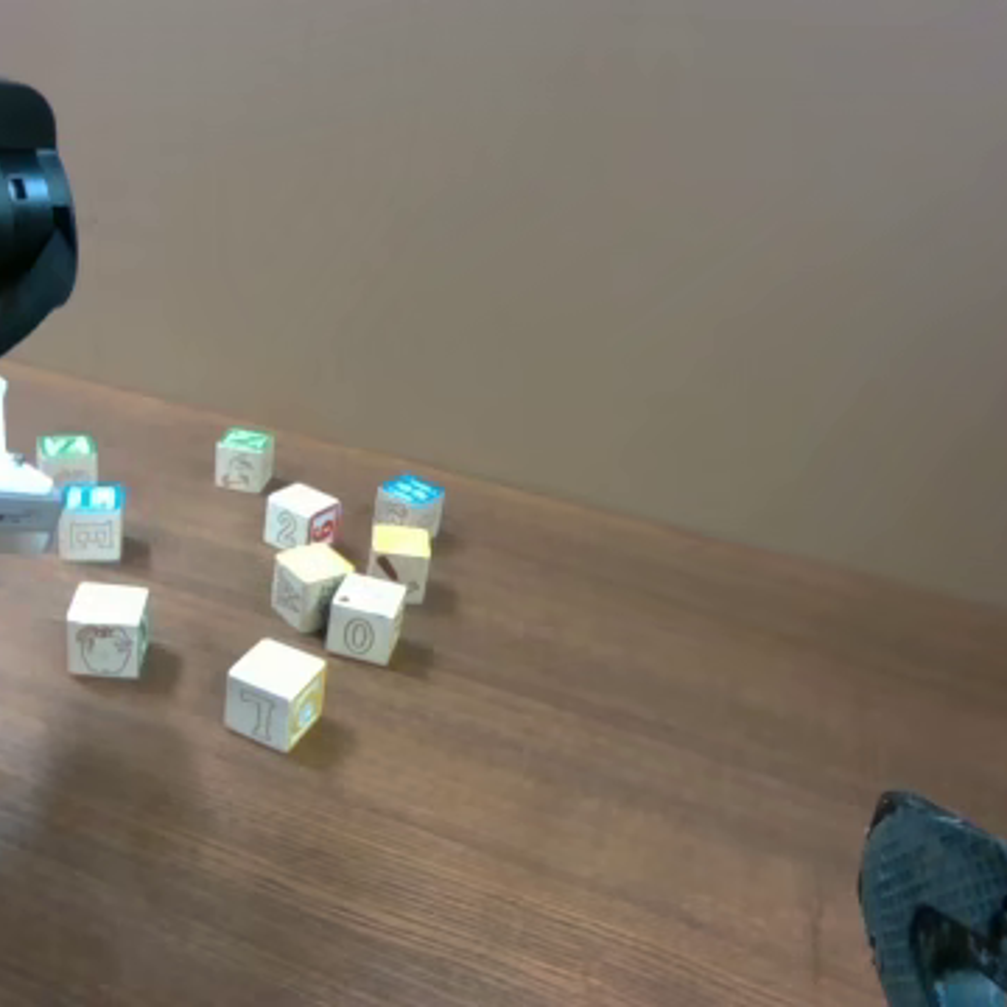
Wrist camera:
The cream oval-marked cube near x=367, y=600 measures 3.4 cm across.
